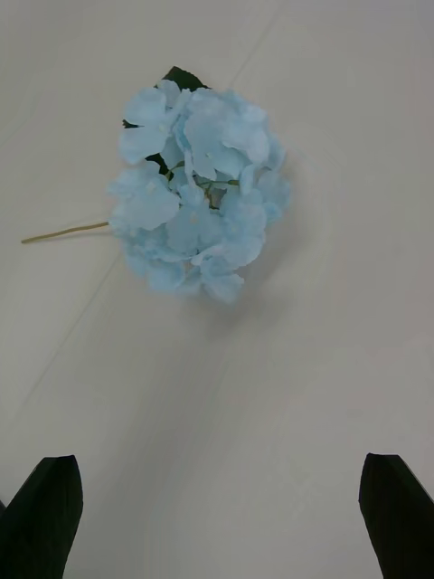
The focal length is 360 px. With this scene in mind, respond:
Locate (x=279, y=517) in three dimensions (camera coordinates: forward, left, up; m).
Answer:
(0.308, -0.059, -0.198)

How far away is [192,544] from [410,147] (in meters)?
0.396

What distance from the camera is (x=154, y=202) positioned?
0.229m

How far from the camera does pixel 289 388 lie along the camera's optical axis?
0.990 ft

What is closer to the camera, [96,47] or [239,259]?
[239,259]

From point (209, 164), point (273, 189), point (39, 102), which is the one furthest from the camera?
point (39, 102)

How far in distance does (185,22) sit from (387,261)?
278mm

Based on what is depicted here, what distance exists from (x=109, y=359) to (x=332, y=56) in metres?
0.335

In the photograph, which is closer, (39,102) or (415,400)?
(415,400)

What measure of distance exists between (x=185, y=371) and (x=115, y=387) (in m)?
0.081

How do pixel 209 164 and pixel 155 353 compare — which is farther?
pixel 155 353

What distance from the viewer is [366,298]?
279 millimetres

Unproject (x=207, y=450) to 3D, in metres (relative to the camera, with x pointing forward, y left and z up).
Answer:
(0.329, 0.004, -0.149)

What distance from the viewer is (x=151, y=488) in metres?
0.350

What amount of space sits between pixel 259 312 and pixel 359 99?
0.188m

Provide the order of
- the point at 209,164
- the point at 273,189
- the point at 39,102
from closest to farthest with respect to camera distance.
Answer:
the point at 209,164, the point at 273,189, the point at 39,102

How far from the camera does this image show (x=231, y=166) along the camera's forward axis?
243 mm

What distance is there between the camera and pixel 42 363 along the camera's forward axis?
1.279 feet

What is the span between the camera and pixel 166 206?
0.226 meters

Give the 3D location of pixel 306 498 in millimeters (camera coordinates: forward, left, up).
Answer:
(300, -81, -177)

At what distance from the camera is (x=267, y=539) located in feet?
1.026

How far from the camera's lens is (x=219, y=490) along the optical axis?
1.070 feet

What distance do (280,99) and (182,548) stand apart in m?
0.422
